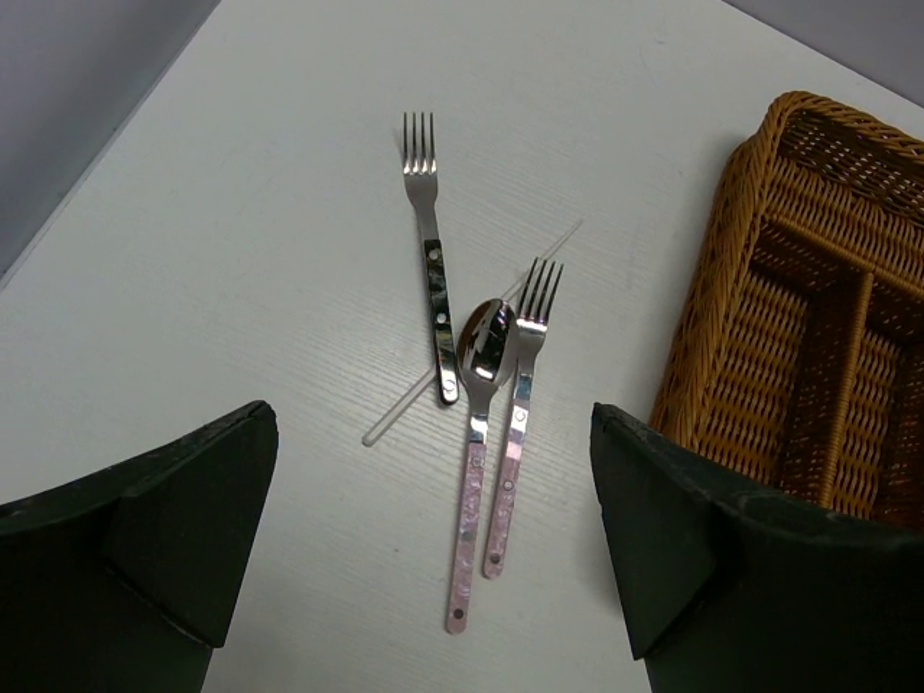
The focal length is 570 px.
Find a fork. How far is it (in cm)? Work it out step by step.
Pixel: (537, 299)
Endpoints: (483, 572), (546, 259)
Size in the image = √((546 − 483)² + (572 − 259)²) = 319 px
Real size ≈ 22.2 cm
Depth = focal length × real size ÷ size in the image = 570 × 22.2 ÷ 319 = 39.7 cm
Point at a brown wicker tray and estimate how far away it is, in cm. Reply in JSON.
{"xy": [794, 383], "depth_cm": 42.3}
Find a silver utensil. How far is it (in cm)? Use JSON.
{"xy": [488, 340], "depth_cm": 37.4}
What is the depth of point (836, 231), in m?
0.461
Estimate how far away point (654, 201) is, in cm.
45.0
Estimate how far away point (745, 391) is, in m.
0.414
